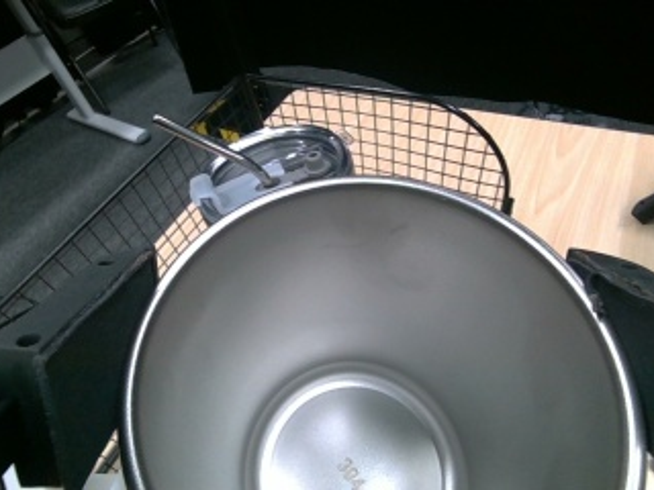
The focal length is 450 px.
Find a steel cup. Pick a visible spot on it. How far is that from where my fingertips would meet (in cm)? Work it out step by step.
Where the fingertips would meet: at (359, 274), depth: about 11.4 cm
Steel cup: at (383, 337), depth: about 11.1 cm
Ahead = object depth - fingertip depth = 11.1 - 11.4 = -0.3 cm
Right of the fingertips: about 0.6 cm
Down from the fingertips: about 1.6 cm
Distance = sqrt(ahead^2 + right^2 + down^2) = sqrt((-0.3)^2 + 0.6^2 + 1.6^2) = 1.7 cm
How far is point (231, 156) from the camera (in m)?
0.227
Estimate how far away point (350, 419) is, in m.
0.110
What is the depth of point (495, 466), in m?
0.094
